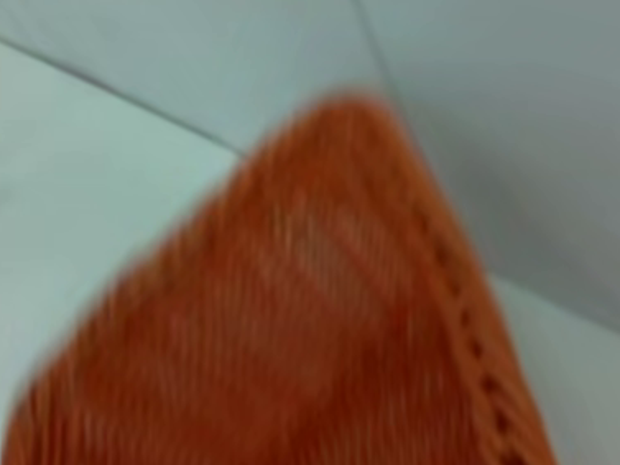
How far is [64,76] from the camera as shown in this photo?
2.339 ft

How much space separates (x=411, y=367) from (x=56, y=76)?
0.41 meters

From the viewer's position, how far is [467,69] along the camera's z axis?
337 millimetres

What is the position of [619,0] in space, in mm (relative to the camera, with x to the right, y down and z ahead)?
(81, -61, 258)

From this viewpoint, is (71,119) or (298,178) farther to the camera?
(71,119)

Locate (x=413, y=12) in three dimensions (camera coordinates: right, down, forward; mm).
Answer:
(35, -75, 334)

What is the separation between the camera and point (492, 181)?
38.9 cm

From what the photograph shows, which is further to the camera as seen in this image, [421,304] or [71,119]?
[71,119]

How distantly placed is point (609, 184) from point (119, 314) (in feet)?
0.64

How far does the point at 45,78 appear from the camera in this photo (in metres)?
0.73

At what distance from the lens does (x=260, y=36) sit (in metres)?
0.44

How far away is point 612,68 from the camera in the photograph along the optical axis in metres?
0.28

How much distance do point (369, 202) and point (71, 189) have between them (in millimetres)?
295

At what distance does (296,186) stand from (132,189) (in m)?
0.23

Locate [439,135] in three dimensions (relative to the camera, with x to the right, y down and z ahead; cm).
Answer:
(5.1, -3.8, 39.1)

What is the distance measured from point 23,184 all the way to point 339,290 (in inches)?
12.44

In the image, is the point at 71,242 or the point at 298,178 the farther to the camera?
the point at 71,242

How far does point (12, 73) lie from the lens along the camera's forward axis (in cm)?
75.0

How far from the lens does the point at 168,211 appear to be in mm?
588

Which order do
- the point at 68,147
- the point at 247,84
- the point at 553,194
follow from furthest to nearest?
the point at 68,147
the point at 247,84
the point at 553,194

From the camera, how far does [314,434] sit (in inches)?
16.72

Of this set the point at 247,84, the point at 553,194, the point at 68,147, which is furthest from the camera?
the point at 68,147

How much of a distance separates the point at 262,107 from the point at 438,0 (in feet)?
0.63
